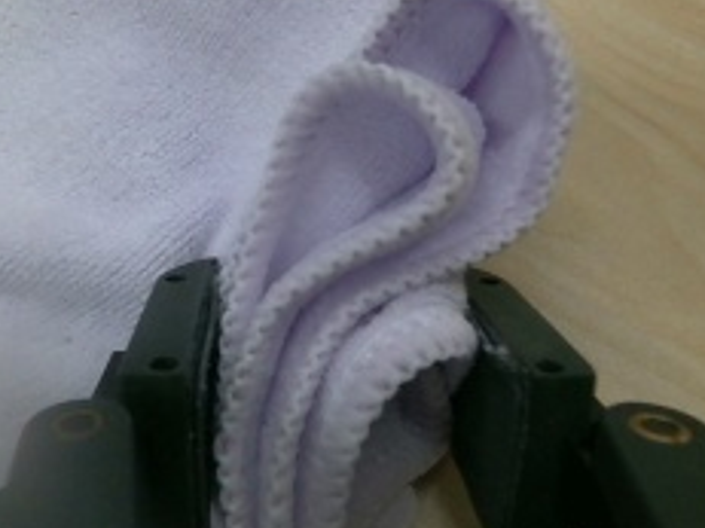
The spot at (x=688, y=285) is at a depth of 11.9 cm.
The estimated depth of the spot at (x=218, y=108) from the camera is 14.2 cm.
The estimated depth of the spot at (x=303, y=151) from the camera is 8.4 cm.
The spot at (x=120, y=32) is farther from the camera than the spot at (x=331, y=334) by 7.7 cm.
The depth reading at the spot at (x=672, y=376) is 11.2 cm.
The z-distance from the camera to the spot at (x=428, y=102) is 8.1 cm.
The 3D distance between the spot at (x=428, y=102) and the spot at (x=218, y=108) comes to 7.4 cm.
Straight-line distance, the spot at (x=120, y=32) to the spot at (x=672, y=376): 13.9 cm.
